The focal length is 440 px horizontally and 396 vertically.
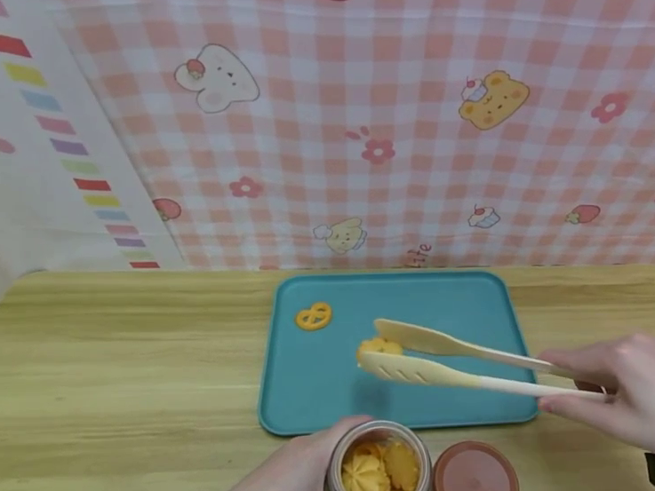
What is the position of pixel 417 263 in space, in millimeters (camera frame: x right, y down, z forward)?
(127, 29, 619)

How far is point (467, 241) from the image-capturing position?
576 millimetres

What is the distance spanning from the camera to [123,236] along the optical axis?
1.956 feet

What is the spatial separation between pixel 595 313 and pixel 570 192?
183 millimetres

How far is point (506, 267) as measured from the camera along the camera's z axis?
61.2cm

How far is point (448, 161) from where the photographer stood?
46.9cm

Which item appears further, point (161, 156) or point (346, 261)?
point (346, 261)

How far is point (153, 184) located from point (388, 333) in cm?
32.1

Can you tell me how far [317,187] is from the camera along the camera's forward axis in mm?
501

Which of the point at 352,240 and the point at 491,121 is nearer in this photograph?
the point at 491,121

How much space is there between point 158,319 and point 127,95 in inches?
11.77

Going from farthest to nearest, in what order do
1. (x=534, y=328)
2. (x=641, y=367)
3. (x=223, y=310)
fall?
(x=223, y=310)
(x=534, y=328)
(x=641, y=367)

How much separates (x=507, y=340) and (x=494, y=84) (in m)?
0.327

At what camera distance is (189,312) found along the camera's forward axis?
597mm

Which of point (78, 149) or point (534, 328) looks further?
point (534, 328)

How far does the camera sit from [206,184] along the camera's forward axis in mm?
524

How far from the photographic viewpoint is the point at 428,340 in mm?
390

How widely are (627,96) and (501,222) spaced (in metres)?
0.214

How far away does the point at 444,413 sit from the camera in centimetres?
47.6

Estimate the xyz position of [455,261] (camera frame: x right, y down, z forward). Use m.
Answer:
(0.181, 0.026, 0.610)

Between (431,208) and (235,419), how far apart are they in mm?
335

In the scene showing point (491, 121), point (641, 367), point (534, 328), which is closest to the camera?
point (641, 367)

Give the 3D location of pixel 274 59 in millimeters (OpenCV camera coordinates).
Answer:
(-45, -180, 389)
